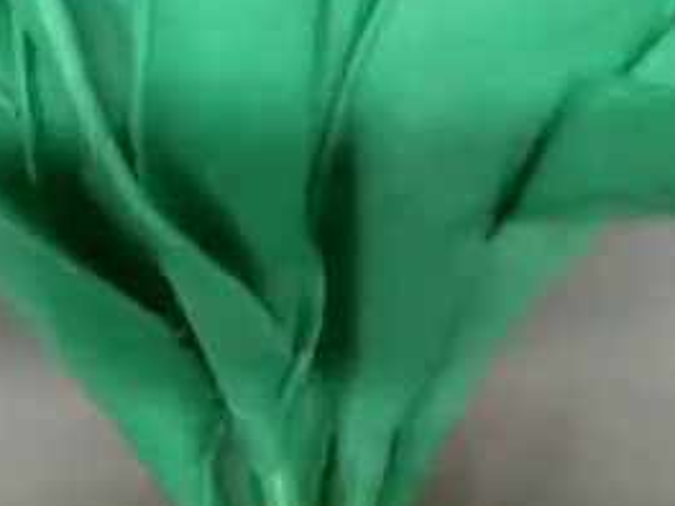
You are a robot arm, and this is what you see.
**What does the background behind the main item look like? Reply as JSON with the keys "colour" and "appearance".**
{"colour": "greyish", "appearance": "plain and blurry"}

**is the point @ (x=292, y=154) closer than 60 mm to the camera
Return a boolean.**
false

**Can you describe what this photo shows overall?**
A close-up of a green, sheet-like material fills most of the view, with folds that gather together toward the bottom. Dark shadows sit between the folds, and a blurry greyish background shows at the lower left and right.

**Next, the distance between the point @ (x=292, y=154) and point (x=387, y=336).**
Close to 27 mm.

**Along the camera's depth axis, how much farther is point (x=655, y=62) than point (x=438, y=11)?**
22 mm farther.

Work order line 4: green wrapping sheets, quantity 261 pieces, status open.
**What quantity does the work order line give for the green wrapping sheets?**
The work order line gives a quantity of 261 pieces.

